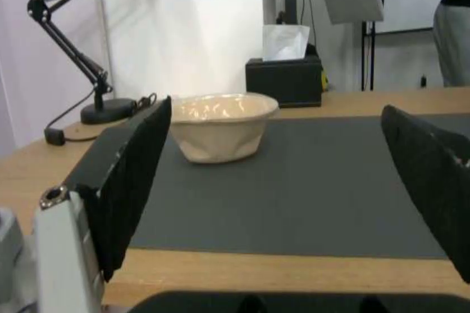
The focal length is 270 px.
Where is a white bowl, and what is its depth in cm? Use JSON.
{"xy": [214, 128], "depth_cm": 42.5}
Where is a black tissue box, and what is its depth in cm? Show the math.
Position in the image: (293, 82)
Edges: (245, 84), (322, 81)
Apparent size = sqrt((322 - 245)**2 + (84 - 81)**2) = 77 px
Physical size ~ 19.9 cm
Distance from the camera = focal length * physical size / apparent size = 270 * 19.9 / 77 = 69.8 cm
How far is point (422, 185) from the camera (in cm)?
9.9
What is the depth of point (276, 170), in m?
0.441
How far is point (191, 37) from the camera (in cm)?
88.6
